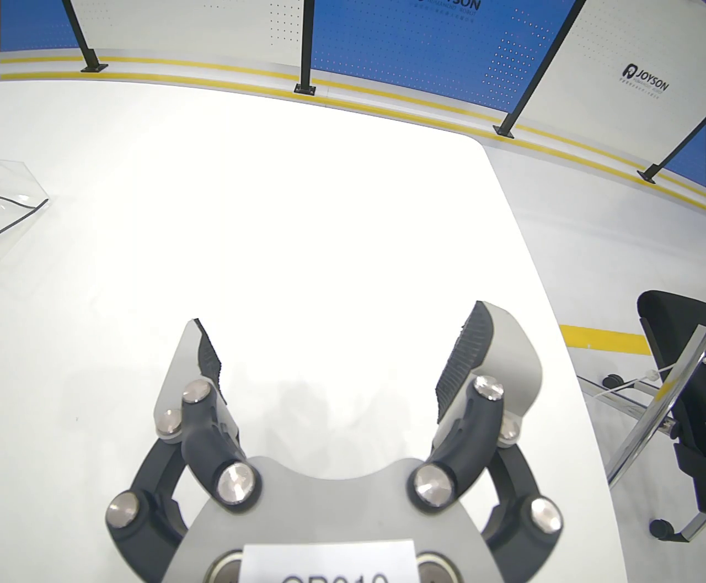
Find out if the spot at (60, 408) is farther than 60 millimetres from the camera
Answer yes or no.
yes
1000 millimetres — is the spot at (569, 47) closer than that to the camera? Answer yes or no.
no
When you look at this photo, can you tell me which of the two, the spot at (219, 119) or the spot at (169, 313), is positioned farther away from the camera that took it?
The spot at (219, 119) is the farther one.
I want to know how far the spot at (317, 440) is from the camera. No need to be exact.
I'd estimate 172 millimetres.
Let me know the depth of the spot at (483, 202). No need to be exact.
The spot at (483, 202) sits about 361 millimetres away.
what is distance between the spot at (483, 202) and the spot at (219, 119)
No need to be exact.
About 394 millimetres.
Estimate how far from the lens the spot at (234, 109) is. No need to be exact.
Approximately 391 millimetres.
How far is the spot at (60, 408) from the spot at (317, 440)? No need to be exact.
Straight line: 165 millimetres.
